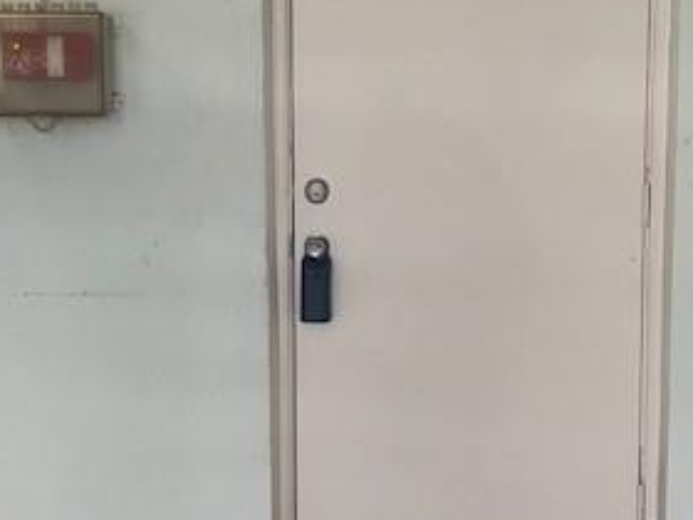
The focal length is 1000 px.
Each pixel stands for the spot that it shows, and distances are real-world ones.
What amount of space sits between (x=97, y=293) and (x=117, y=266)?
8cm

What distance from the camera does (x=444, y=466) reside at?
7.78 feet

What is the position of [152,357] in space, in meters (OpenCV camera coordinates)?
(-0.43, 0.21, 2.28)

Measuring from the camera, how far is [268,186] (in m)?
2.22

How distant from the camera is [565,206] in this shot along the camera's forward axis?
2243 mm

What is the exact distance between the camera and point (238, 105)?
2.17m

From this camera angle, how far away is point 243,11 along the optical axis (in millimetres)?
2141

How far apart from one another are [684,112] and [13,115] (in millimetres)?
1449

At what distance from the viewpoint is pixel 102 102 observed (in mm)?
2122

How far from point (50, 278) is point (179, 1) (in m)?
0.68

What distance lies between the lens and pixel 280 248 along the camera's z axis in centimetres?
230

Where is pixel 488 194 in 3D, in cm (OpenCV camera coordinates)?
(33, -15, 225)

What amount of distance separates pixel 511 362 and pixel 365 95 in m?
0.70

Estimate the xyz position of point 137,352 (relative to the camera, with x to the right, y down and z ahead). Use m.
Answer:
(-0.46, 0.20, 2.28)

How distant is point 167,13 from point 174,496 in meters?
1.08

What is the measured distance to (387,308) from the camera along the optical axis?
231 cm

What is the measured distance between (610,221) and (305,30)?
817mm

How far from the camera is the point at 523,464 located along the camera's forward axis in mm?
2357
